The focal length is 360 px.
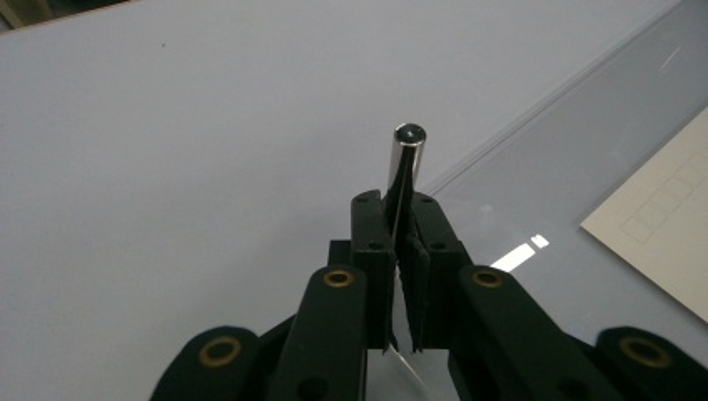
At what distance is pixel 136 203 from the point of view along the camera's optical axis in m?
0.14

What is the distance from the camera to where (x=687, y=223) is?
5.44 inches

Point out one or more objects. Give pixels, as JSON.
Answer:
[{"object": "short shiny metal pin", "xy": [408, 154]}]

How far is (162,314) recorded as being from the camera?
0.392ft

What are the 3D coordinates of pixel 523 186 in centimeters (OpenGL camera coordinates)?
(6.9, 0.6, -14.8)

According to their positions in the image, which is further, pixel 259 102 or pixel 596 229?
pixel 259 102

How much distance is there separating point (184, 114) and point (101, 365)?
11.2cm

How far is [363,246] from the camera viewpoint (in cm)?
8.1

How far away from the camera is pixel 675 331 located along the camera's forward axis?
4.56 inches

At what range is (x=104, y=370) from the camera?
11.0 centimetres

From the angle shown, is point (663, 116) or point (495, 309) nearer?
point (495, 309)

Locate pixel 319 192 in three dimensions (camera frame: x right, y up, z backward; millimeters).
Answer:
(-14, 3, -147)

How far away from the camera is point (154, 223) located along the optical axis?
0.458ft

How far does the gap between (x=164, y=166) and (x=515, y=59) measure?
0.608 ft

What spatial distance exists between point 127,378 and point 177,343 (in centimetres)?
1.6

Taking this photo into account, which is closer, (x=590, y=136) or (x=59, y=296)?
(x=59, y=296)

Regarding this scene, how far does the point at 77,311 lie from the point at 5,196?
0.07m

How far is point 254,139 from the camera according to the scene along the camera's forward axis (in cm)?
16.4
